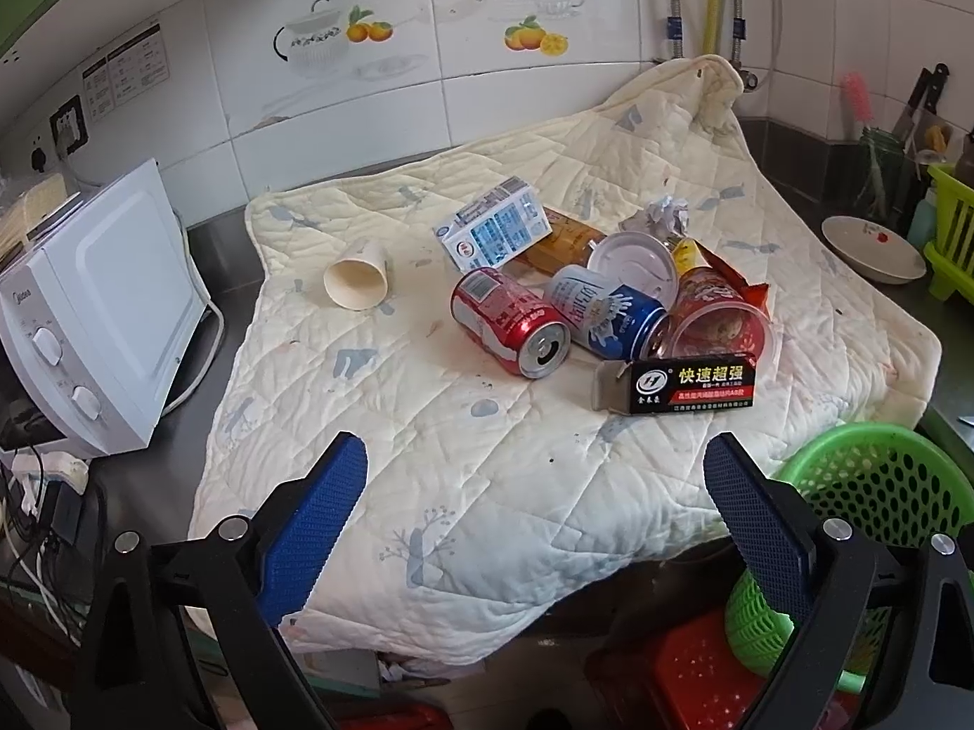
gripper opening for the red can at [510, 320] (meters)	0.06
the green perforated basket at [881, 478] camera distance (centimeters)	34
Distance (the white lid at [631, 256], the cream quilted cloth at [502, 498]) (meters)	0.26
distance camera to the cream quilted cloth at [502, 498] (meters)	0.29
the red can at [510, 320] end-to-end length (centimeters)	12
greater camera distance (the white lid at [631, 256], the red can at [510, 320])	white lid
